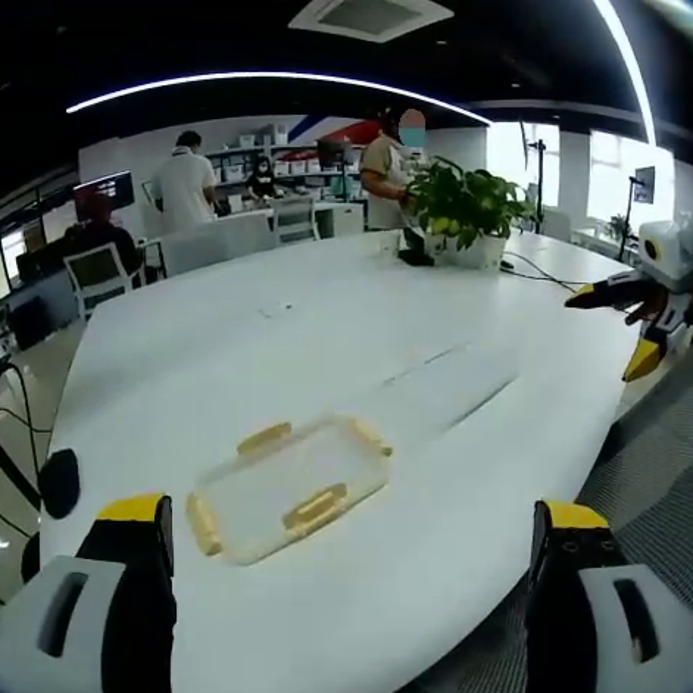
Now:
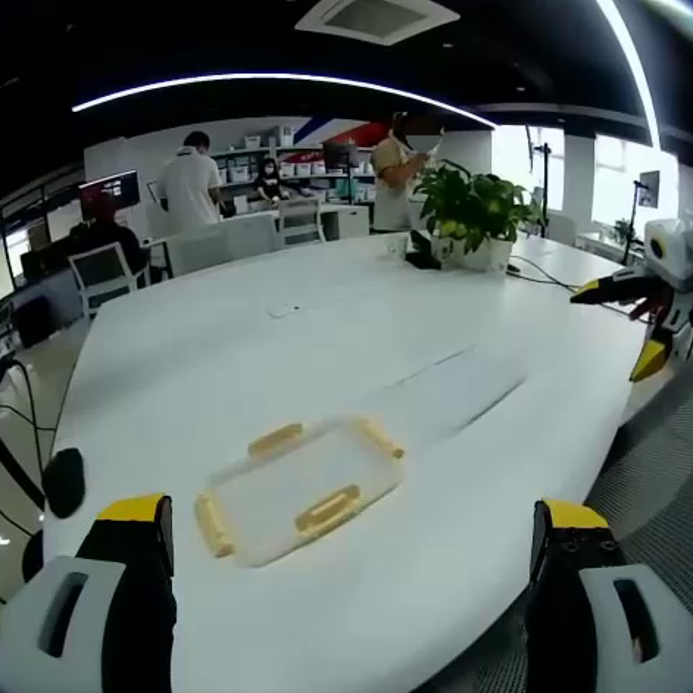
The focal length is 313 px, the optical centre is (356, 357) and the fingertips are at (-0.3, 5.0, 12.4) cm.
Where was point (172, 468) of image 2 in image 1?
[164, 468]
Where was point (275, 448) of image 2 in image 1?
[264, 446]
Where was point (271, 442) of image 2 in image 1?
[260, 441]
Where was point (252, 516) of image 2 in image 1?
[240, 514]
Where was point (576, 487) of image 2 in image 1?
[569, 484]
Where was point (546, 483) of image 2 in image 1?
[538, 481]
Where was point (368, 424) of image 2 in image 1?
[357, 422]
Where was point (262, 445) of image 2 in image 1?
[251, 444]
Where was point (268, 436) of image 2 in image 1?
[257, 435]
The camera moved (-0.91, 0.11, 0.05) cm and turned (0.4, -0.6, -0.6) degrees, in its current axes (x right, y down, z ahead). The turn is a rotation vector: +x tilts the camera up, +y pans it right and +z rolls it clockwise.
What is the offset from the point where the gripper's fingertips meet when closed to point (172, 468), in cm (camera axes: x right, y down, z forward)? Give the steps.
Match in image 1: (164, 468)
Lens distortion: too large to triangulate
Depth: about 27.9 cm
Right of the camera: about -19.8 cm
Down from the camera: about 12.0 cm
Offset = (right, down, depth) - fingertips = (-19.8, 12.0, 27.9) - (-0.3, 5.0, 12.4) = (-19.5, 7.0, 15.5) cm
Would closing now pinch that exact spot? no
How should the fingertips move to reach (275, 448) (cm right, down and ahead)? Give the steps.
Match in image 1: (264, 446)
Lens distortion: small
With the camera's turn undone = (264, 446) rotated by (-0.4, 0.6, 0.6) degrees = (266, 447)
Disparity in x = 266 - 275 = -9 px, too small to triangulate
Depth: about 30.1 cm
Right of the camera: about -8.2 cm
Down from the camera: about 9.2 cm
Offset = (right, down, depth) - fingertips = (-8.2, 9.2, 30.1) - (-0.3, 5.0, 12.4) = (-7.9, 4.2, 17.7) cm
Would closing now pinch that exact spot? no
